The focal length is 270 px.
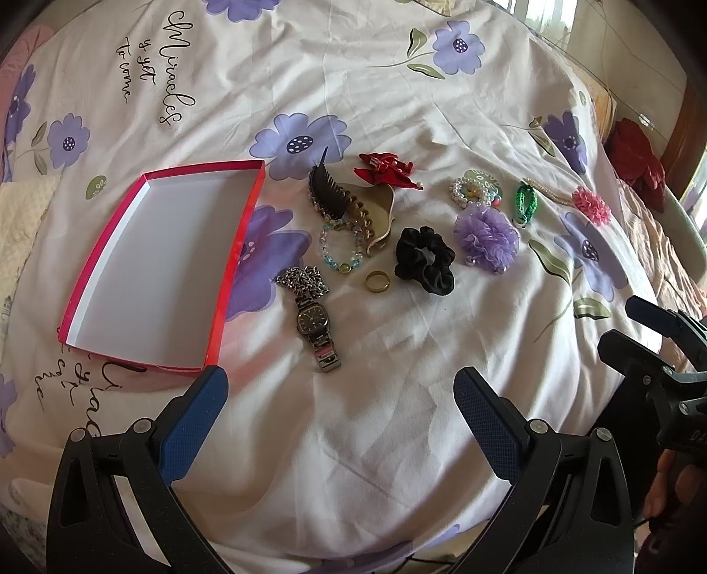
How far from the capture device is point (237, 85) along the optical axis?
37.6 centimetres

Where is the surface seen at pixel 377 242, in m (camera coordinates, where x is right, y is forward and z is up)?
(0.037, 0.278, 0.050)

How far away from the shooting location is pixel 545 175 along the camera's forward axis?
404mm

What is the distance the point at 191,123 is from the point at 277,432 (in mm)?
503

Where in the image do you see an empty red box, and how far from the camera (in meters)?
(110, 318), 0.220 meters

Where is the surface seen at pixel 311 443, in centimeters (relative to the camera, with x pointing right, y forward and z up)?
(-1.9, 16.0, -10.1)

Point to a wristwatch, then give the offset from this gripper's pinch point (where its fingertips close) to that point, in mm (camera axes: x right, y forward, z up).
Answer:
(315, 322), offset (-23, 115, 7)

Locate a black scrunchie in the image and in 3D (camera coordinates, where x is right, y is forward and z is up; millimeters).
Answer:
(425,258), at (78, 244, 30)

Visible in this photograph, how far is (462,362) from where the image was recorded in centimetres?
19.4

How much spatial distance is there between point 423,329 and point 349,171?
0.253m

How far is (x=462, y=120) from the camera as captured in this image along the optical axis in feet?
1.491

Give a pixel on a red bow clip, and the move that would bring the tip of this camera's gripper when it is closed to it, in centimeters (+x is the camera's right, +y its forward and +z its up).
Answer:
(385, 170), offset (5.4, 17.4, 18.1)

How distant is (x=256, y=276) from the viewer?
270 mm

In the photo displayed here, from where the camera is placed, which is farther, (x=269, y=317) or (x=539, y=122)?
(x=539, y=122)

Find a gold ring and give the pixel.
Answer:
(377, 281)

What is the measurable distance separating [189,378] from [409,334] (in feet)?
0.611

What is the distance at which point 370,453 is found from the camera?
15.9 centimetres

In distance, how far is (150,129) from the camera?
355 mm

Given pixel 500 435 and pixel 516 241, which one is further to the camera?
pixel 516 241

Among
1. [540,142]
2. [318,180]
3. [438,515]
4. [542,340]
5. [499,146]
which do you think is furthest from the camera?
[540,142]

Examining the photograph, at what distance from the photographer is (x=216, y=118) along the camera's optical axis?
376 mm

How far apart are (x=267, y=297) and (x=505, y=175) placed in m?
0.397

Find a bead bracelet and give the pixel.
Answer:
(341, 247)
